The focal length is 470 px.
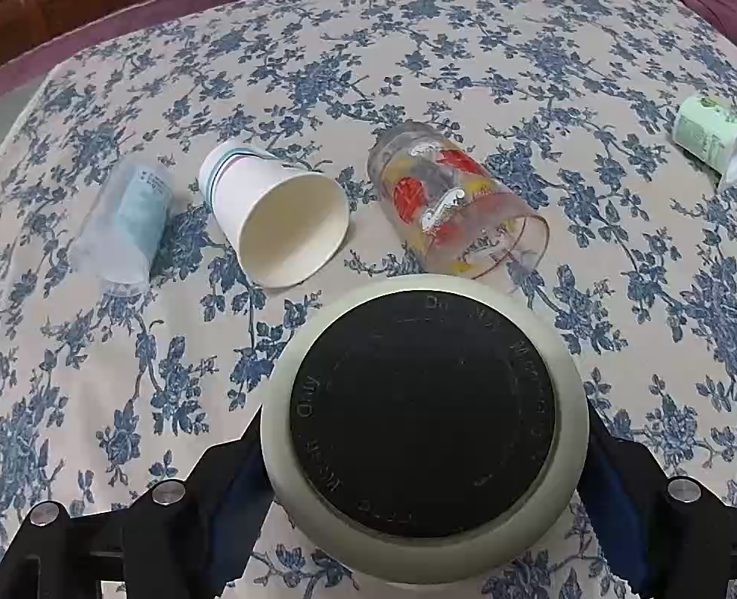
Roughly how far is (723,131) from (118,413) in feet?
1.477

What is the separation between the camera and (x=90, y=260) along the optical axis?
0.270 metres

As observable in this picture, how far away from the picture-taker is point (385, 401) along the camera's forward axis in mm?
90

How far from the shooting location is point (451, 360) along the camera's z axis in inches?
3.66

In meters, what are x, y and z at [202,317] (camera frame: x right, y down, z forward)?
(-0.101, 0.012, 0.271)

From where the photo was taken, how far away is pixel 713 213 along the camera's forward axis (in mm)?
269

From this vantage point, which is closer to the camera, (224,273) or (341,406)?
(341,406)

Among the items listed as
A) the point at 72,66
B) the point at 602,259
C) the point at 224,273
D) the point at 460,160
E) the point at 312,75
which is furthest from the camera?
the point at 72,66

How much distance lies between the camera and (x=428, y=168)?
23.5 centimetres

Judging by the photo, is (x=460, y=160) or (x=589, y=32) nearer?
(x=460, y=160)

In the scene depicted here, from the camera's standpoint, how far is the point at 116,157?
37.6 cm

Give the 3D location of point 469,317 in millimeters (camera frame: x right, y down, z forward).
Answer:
(22, 4, 98)

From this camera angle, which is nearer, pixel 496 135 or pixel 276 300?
pixel 276 300

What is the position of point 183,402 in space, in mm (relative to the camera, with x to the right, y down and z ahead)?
(-104, 58, 241)

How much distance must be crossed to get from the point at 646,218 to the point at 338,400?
0.275 metres

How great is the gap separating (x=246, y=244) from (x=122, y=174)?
12.4cm

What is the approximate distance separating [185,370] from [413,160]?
174 mm

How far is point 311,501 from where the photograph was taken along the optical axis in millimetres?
82

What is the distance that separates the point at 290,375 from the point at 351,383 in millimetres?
13

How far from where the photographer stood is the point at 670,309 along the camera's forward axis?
23.5 centimetres

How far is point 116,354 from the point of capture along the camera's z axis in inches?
10.40

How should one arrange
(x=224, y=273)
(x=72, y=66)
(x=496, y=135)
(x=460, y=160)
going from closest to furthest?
(x=460, y=160) → (x=224, y=273) → (x=496, y=135) → (x=72, y=66)

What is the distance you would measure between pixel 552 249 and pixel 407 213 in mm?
97
